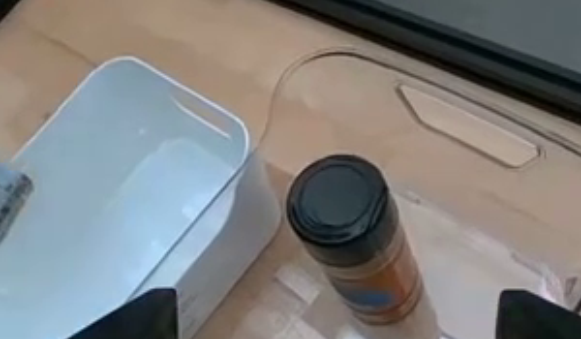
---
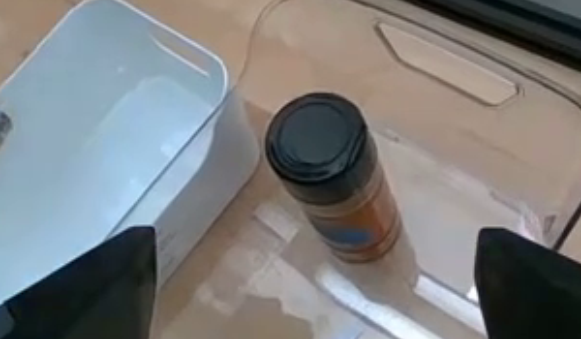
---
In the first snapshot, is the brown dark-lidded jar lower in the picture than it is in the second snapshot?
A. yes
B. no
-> A.
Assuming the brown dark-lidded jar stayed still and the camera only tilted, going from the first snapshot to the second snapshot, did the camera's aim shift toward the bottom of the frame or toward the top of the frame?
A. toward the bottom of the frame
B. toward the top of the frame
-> A.
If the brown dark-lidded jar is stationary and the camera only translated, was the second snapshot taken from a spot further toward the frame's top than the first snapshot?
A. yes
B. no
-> B.
